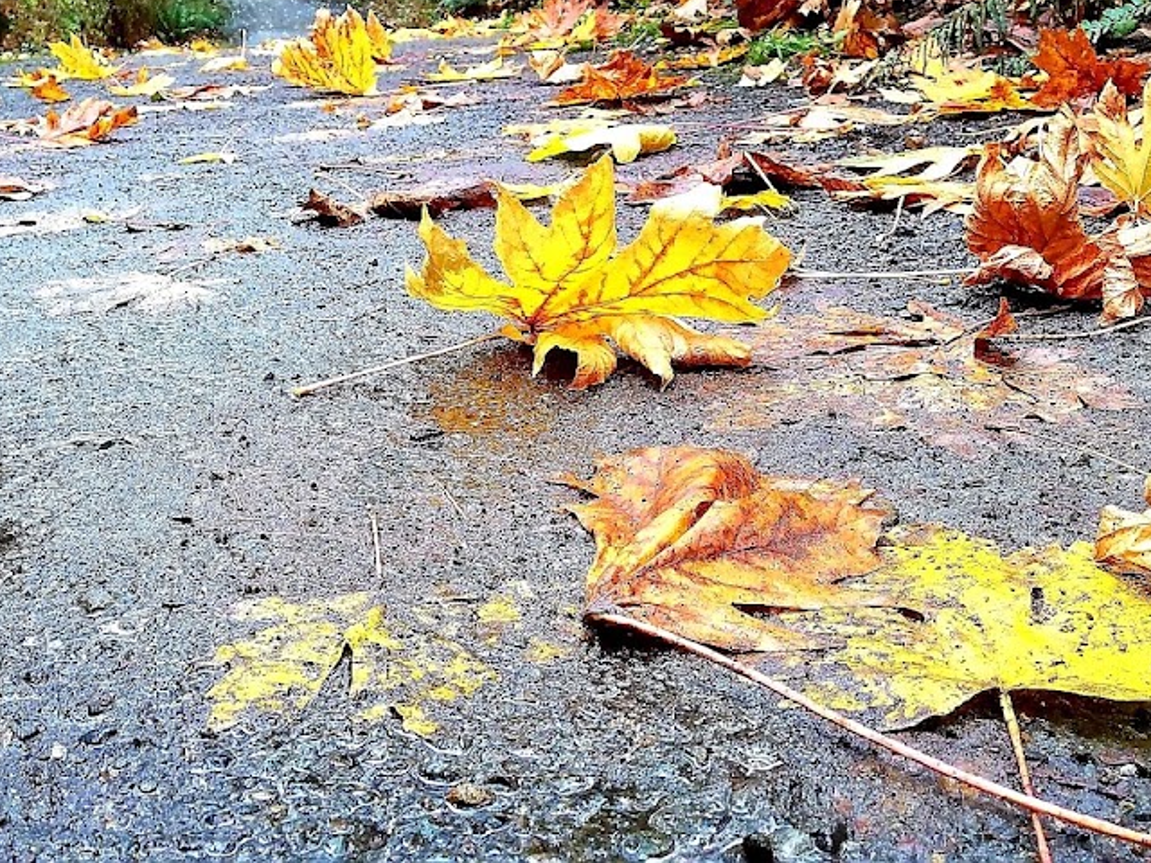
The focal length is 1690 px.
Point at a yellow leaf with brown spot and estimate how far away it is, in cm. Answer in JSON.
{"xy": [610, 279], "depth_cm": 89.3}
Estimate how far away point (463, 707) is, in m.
0.613
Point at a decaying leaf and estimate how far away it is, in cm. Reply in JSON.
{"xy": [914, 378], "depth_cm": 89.0}
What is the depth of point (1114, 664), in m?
0.613
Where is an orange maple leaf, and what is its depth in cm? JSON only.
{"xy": [720, 543], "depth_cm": 68.6}
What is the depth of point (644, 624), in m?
0.647
